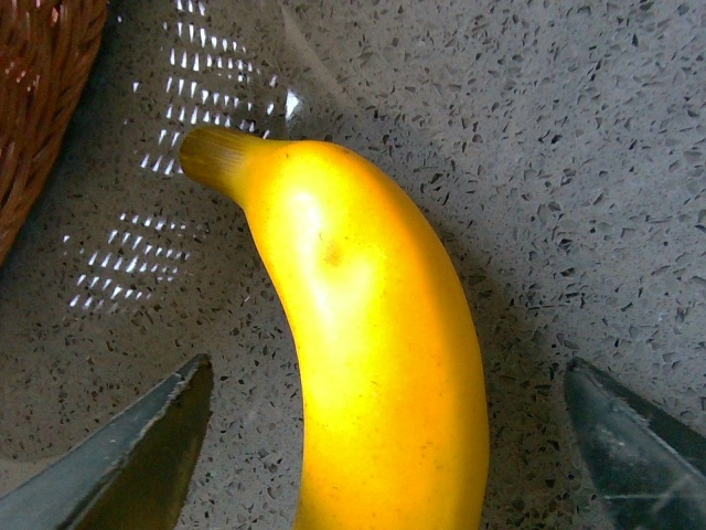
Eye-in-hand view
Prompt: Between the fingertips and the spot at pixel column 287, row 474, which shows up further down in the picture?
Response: the spot at pixel column 287, row 474

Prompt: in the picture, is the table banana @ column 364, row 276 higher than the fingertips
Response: yes

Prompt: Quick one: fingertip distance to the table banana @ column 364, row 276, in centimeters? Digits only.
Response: 2.7

